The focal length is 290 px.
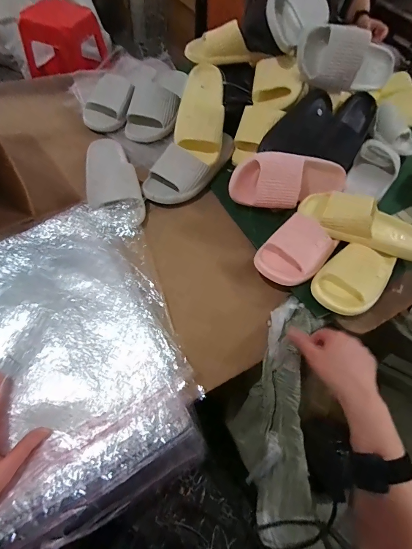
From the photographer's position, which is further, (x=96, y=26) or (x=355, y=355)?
(x=96, y=26)

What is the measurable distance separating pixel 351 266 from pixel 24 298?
0.57 m

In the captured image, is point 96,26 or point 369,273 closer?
point 369,273

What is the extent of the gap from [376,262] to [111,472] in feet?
1.75

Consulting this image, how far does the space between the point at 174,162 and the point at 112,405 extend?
0.47 metres

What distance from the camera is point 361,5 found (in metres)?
1.18

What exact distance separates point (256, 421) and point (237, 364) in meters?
0.15

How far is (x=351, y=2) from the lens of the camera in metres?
1.17

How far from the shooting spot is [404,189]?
748 mm

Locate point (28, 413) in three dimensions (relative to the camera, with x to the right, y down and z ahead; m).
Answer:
(-0.242, 0.190, 0.398)

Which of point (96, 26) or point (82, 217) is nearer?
point (82, 217)

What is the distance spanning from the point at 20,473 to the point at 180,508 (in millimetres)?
238

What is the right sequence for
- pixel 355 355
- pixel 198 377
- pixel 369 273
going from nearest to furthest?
pixel 355 355 → pixel 198 377 → pixel 369 273

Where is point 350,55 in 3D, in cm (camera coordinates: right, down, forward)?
(30.9, -46.7, 62.4)

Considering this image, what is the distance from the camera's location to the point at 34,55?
5.479 feet

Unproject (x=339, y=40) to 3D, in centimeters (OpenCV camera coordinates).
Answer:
(28.0, -49.3, 61.5)

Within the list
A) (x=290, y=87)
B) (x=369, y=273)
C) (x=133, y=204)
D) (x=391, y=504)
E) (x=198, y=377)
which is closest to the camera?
(x=391, y=504)

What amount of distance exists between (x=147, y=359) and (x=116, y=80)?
69.8 centimetres

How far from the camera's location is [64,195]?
0.65 metres

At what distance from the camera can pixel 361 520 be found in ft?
1.08

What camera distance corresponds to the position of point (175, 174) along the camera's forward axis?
2.035 ft

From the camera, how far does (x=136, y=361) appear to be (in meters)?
0.44

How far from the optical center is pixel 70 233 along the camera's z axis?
55.1 cm
